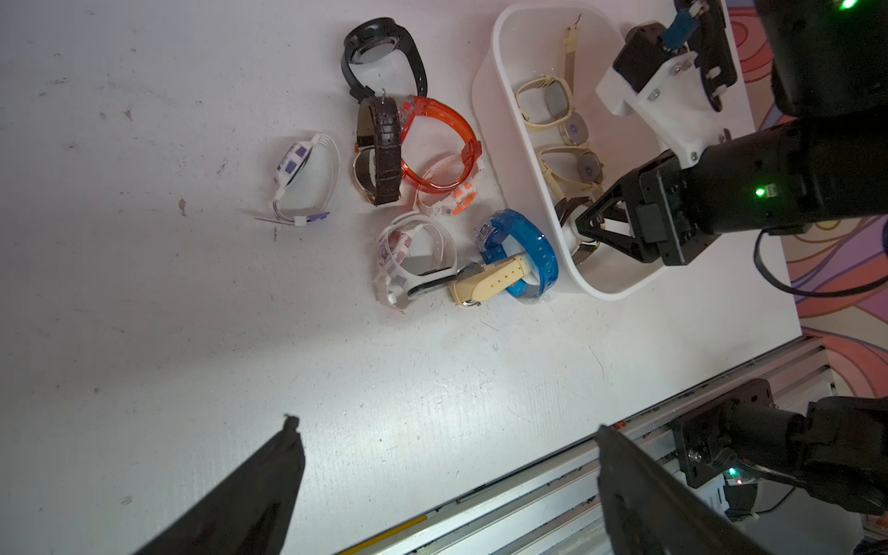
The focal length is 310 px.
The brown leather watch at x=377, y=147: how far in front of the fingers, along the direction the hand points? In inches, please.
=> That'd be 6.1 in.
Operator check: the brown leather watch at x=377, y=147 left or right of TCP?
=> Left, no doubt.
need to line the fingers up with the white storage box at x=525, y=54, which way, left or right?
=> Hmm, right.
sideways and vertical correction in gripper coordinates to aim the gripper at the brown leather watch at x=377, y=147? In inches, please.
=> Move the gripper 1.7 in to the left and 2.6 in up.
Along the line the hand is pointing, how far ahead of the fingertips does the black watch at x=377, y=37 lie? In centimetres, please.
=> It's 22.0 cm.
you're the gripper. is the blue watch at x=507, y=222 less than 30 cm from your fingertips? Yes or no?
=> yes
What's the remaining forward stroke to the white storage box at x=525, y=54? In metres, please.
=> Roughly 0.298 m ahead of the tips.
